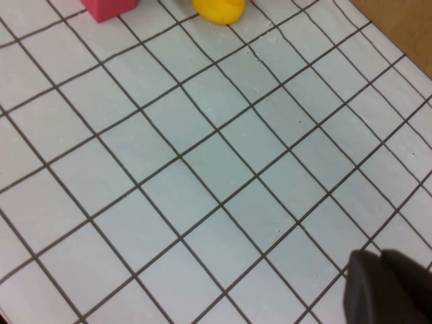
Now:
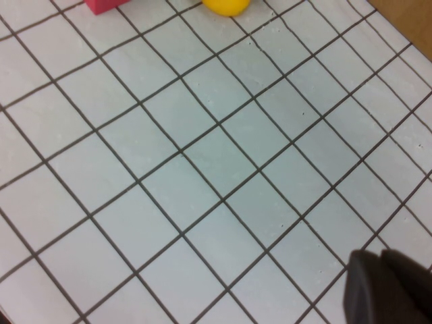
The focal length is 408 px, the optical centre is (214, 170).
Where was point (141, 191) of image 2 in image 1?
[140, 195]
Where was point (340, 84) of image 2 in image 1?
[335, 93]
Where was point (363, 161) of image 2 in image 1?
[358, 169]
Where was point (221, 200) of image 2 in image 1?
[219, 205]
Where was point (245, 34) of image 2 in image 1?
[243, 44]
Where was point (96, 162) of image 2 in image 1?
[96, 166]
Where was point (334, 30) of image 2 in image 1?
[330, 40]
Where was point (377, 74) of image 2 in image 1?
[372, 84]
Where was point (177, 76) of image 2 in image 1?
[177, 83]
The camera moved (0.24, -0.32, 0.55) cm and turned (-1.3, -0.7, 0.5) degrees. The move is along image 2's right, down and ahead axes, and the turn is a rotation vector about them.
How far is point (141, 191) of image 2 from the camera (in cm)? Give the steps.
Match in image 1: (140, 195)
Lens distortion: small
Without the rotation = (140, 195) rotated by (1.3, 0.7, -0.5) degrees = (145, 186)
Disparity in y = 186 - 191 = -5 px, too small to triangulate
Depth ~ 28.6 cm
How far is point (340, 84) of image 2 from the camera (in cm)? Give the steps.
Match in image 1: (335, 93)
Lens distortion: small
Without the rotation = (335, 93) rotated by (1.3, 0.7, -0.5) degrees = (340, 82)
Disparity in y = 82 - 84 = -2 px, too small to triangulate
Depth ~ 36.6 cm
